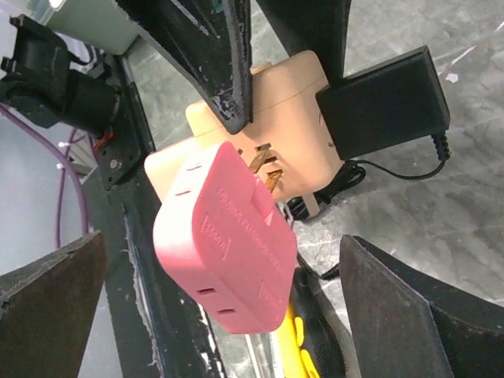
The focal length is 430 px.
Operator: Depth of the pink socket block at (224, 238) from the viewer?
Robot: 5.7 inches.
